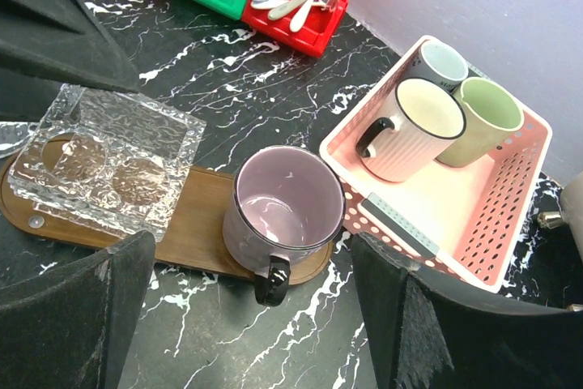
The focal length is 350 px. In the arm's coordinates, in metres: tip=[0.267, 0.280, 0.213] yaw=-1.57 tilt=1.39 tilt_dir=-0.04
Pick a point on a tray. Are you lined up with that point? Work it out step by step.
Tray: at (191, 247)
Spot straight below the gripper: (207, 323)
Gap right in the image ≈ -0.022 m
Gap up in the image ≈ 0.060 m
Image right, in the arm's axes = (cos(yaw), sin(yaw)) = (cos(-1.57), sin(-1.57)) = (0.001, -1.000)
Image up, in the arm's axes = (-sin(yaw), cos(yaw)) = (1.000, 0.001)
Move = gap right * image right + gap up * image up = -0.022 * (0.001, -1.000) + 0.060 * (1.000, 0.001) = (0.060, 0.022) m
Goal = tip + move = (0.267, 0.280) + (0.060, 0.022) = (0.327, 0.302) m
Distance to move = sqrt(0.060^2 + 0.022^2) = 0.064 m
Lined up (within 0.02 m)? 0.064 >= 0.02, so no
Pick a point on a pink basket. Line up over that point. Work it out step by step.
Pink basket: at (462, 204)
Spot straight below the gripper: (207, 323)
Gap right in the image ≈ 0.319 m
Gap up in the image ≈ 0.156 m
Image right, in the arm's axes = (cos(yaw), sin(yaw)) = (cos(-1.57), sin(-1.57)) = (0.001, -1.000)
Image up, in the arm's axes = (-sin(yaw), cos(yaw)) = (1.000, 0.001)
Move = gap right * image right + gap up * image up = 0.319 * (0.001, -1.000) + 0.156 * (1.000, 0.001) = (0.156, -0.319) m
Goal = tip + move = (0.267, 0.280) + (0.156, -0.319) = (0.423, -0.039) m
Distance to move = sqrt(0.156^2 + (-0.319)^2) = 0.355 m
Lined up to begin with (within 0.02 m)? 0.355 >= 0.02, so no
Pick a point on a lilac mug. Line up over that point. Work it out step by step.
Lilac mug: at (287, 208)
Spot straight below the gripper: (207, 323)
Gap right in the image ≈ 0.067 m
Gap up in the image ≈ 0.104 m
Image right, in the arm's axes = (cos(yaw), sin(yaw)) = (cos(-1.57), sin(-1.57)) = (0.001, -1.000)
Image up, in the arm's axes = (-sin(yaw), cos(yaw)) = (1.000, 0.001)
Move = gap right * image right + gap up * image up = 0.067 * (0.001, -1.000) + 0.104 * (1.000, 0.001) = (0.104, -0.067) m
Goal = tip + move = (0.267, 0.280) + (0.104, -0.067) = (0.371, 0.213) m
Distance to move = sqrt(0.104^2 + (-0.067)^2) = 0.124 m
Lined up to begin with (within 0.02 m)? 0.124 >= 0.02, so no
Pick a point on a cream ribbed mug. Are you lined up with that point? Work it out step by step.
Cream ribbed mug: at (419, 123)
Spot straight below the gripper: (207, 323)
Gap right in the image ≈ 0.203 m
Gap up in the image ≈ 0.194 m
Image right, in the arm's axes = (cos(yaw), sin(yaw)) = (cos(-1.57), sin(-1.57)) = (0.001, -1.000)
Image up, in the arm's axes = (-sin(yaw), cos(yaw)) = (1.000, 0.001)
Move = gap right * image right + gap up * image up = 0.203 * (0.001, -1.000) + 0.194 * (1.000, 0.001) = (0.194, -0.203) m
Goal = tip + move = (0.267, 0.280) + (0.194, -0.203) = (0.461, 0.077) m
Distance to move = sqrt(0.194^2 + (-0.203)^2) = 0.281 m
Lined up (within 0.02 m)? 0.281 >= 0.02, so no
